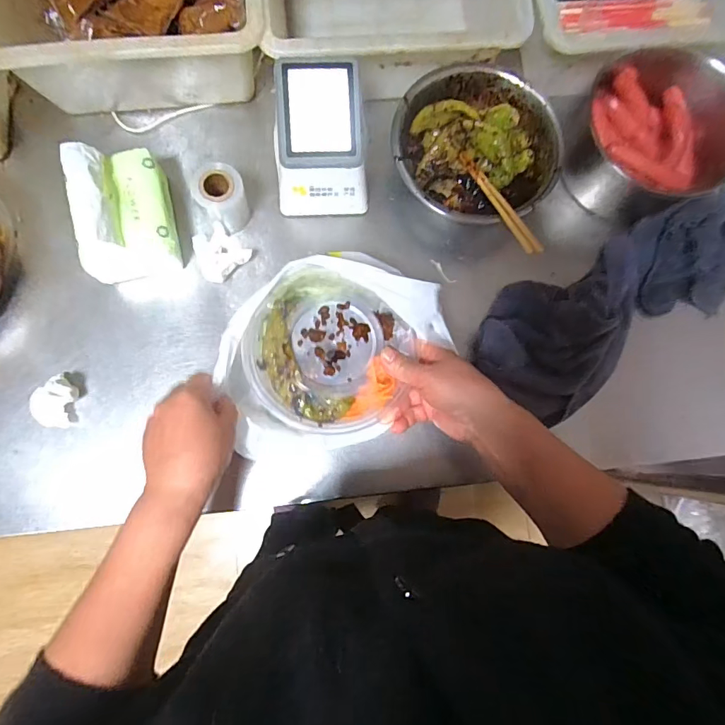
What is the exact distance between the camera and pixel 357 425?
1.409ft

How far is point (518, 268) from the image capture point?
1.978ft

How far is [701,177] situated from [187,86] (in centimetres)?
57.5

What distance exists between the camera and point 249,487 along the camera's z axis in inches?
48.03

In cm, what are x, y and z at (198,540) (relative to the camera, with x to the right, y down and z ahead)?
(-41.4, 44.9, 115.5)

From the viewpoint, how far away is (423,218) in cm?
54.3

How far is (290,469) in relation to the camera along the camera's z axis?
1.231m

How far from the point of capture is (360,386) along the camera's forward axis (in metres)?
0.441

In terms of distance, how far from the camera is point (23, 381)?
483mm

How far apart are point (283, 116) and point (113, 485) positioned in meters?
0.425

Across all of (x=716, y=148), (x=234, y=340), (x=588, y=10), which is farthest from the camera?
(x=588, y=10)

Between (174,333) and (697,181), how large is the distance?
602mm

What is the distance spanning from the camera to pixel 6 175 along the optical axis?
1.694ft

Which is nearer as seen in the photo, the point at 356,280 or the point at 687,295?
the point at 356,280

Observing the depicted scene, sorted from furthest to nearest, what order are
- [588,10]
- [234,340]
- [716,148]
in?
[588,10] → [716,148] → [234,340]

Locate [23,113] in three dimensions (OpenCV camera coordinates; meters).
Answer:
(-0.393, -0.289, 0.530)

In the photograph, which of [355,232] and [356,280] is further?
[355,232]

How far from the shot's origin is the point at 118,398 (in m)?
0.496

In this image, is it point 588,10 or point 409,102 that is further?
point 588,10

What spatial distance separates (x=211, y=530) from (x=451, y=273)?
0.970m

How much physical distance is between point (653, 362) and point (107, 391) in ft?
2.840

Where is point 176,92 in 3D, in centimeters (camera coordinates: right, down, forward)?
(-20.9, -30.3, 51.3)
